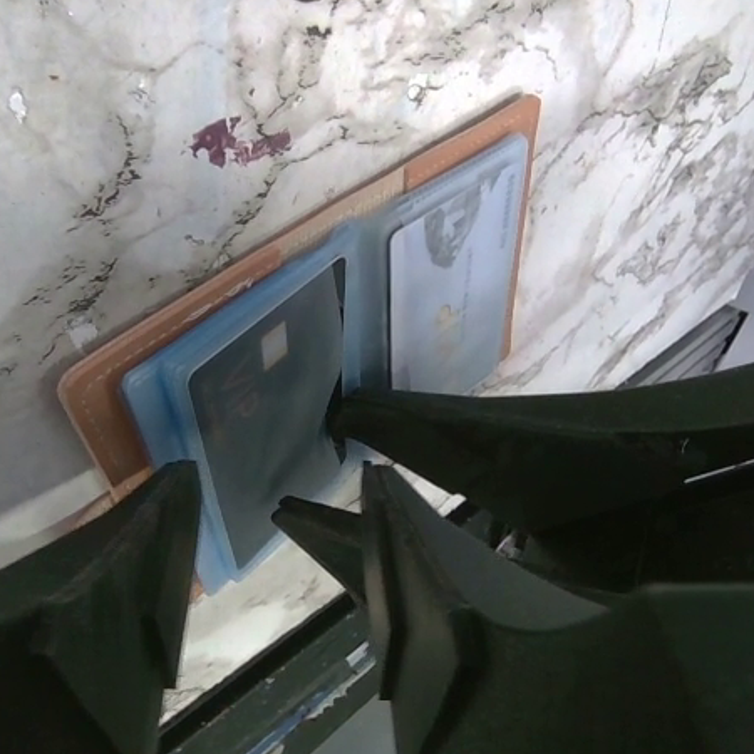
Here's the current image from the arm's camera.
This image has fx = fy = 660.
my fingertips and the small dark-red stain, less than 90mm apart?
Yes.
